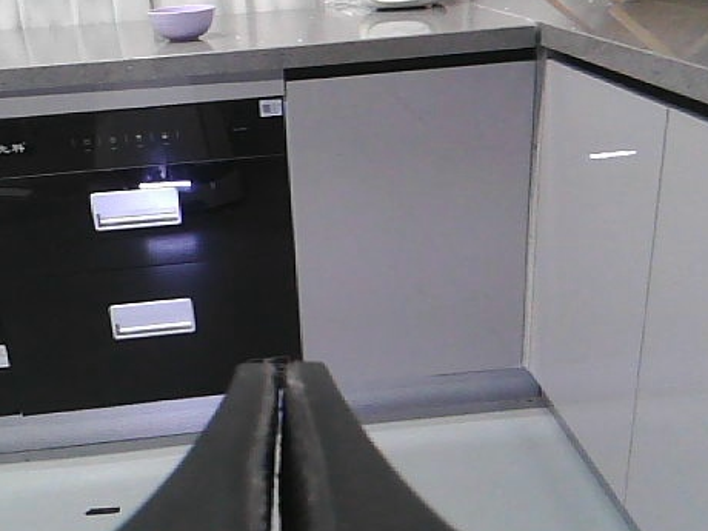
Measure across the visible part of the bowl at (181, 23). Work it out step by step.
True size ≈ 11.3 cm
Edge pixels: (151, 23), (211, 23)
Size in the image = 211 − 151 = 60 px
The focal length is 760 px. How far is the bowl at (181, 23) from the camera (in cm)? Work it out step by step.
Distance = focal length × true size / size in the image = 760 × 11.3 / 60 = 143.1 cm
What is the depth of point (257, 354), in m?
1.578
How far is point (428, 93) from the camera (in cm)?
138.6
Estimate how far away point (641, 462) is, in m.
1.129
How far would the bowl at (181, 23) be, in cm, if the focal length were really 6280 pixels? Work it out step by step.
Distance = focal length × true size / size in the image = 6280 × 11.3 / 60 = 1182.7 cm
